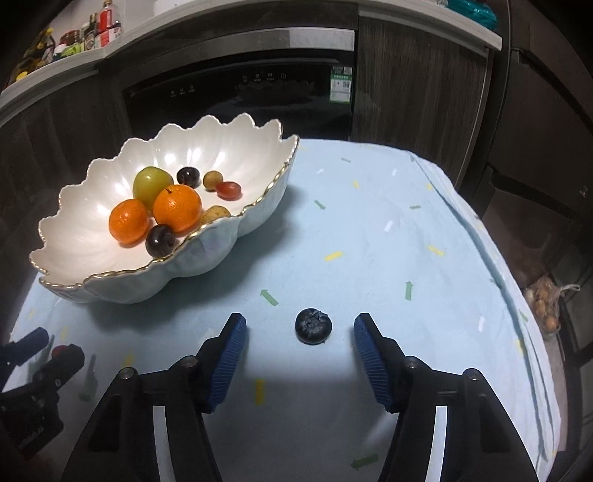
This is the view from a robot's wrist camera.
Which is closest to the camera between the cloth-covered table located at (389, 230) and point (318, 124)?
The cloth-covered table located at (389, 230) is nearer the lens.
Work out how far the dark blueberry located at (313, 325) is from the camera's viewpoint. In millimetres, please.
124 mm from the camera.
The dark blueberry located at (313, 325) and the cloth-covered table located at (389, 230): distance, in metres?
Straight line: 0.117 m.
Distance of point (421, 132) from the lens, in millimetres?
The camera is 417 mm from point (421, 132).
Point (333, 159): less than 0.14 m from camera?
no
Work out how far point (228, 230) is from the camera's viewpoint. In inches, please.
Depth: 4.4 in.
